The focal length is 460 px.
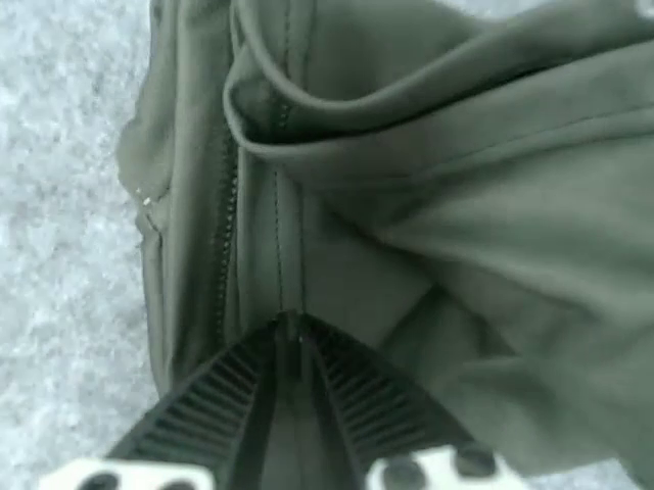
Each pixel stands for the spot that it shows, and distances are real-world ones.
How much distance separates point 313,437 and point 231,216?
0.066 metres

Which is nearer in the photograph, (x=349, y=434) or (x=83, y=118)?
(x=349, y=434)

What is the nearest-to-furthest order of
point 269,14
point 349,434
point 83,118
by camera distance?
1. point 349,434
2. point 269,14
3. point 83,118

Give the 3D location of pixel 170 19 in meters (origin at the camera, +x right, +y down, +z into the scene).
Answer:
(-0.040, -0.059, 0.120)

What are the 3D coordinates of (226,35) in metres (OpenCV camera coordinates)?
(-0.024, -0.051, 0.112)

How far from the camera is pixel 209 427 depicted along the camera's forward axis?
87 millimetres

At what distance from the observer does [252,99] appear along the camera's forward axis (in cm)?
11.0

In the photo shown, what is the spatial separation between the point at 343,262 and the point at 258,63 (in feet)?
0.191

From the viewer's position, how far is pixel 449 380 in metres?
0.148

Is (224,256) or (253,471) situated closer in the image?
(253,471)

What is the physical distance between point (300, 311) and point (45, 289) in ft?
0.225

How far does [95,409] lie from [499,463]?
0.106m

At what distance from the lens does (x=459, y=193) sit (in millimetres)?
122

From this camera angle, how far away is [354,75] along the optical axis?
0.398 feet

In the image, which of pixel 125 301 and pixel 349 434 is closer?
pixel 349 434

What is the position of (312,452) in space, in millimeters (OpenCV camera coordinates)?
(-4, 59, 132)

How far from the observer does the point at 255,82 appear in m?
0.108

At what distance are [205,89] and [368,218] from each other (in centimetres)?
5.5

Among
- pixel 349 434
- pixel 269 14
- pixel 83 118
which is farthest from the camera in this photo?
pixel 83 118

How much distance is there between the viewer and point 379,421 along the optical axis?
88mm

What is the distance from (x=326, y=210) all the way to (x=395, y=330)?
0.043 metres

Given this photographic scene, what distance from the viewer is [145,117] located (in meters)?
0.122

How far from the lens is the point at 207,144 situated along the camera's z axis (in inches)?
4.49
